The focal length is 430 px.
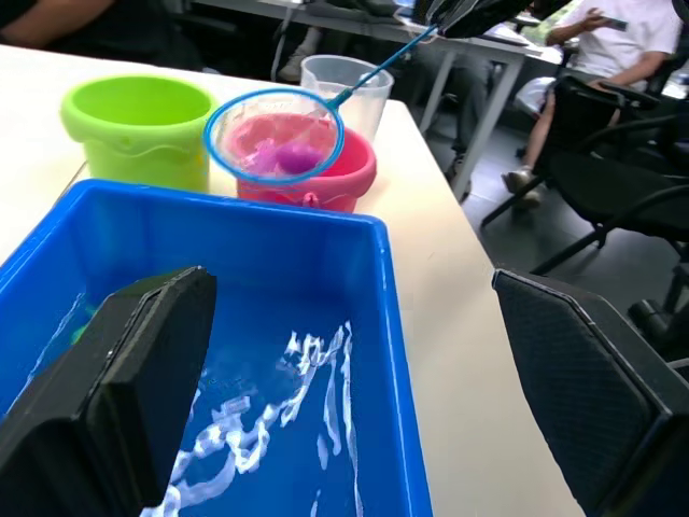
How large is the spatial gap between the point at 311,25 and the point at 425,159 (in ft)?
2.040

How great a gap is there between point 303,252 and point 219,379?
0.089 metres

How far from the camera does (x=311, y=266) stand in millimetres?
271

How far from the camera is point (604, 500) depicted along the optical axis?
0.062 meters

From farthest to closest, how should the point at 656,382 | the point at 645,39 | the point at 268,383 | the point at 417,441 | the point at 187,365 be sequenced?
the point at 645,39 → the point at 268,383 → the point at 417,441 → the point at 187,365 → the point at 656,382

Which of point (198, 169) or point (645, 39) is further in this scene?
point (645, 39)

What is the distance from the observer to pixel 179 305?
72 millimetres

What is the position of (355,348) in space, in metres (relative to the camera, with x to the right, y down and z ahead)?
(0.007, 0.051, 0.245)

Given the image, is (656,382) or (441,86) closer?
(656,382)

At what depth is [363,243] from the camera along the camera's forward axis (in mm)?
262

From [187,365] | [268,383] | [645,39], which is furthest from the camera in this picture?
[645,39]

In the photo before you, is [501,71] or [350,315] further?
[501,71]

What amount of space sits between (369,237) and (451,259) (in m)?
0.150

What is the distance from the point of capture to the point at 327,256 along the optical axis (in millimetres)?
267

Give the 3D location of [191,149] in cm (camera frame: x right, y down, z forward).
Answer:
(-10.6, -7.7, 29.2)

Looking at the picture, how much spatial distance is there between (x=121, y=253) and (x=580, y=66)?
208.2 cm

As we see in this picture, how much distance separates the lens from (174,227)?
0.257 m

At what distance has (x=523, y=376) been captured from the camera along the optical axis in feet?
0.279

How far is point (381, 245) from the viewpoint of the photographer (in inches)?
9.63

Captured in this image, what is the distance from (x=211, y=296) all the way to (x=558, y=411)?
2.87 inches

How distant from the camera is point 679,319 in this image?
0.424 m

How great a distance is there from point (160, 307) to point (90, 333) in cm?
1.0

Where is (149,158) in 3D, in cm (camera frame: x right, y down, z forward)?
(-13.2, -6.9, 28.4)
